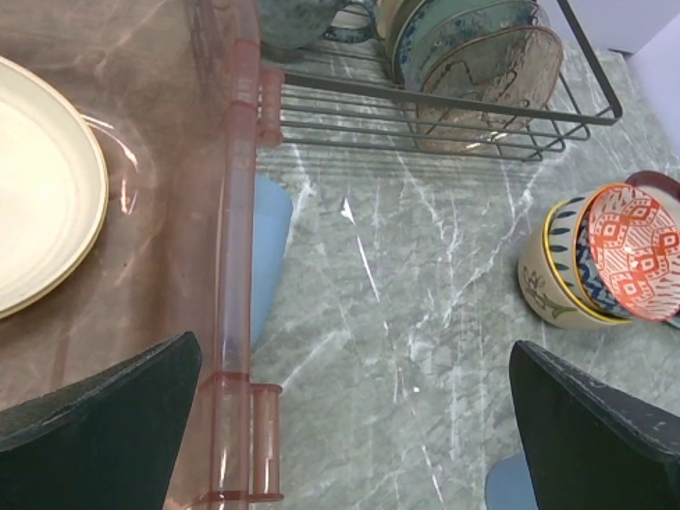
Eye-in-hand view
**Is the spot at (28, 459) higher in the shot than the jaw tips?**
No.

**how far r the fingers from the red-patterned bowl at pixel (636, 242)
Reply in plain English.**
430 millimeters away.

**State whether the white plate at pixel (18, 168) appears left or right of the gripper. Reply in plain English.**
The white plate at pixel (18, 168)? left.

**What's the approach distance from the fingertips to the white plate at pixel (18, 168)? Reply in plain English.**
188 millimeters or so.

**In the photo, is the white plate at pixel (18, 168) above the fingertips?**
Yes.

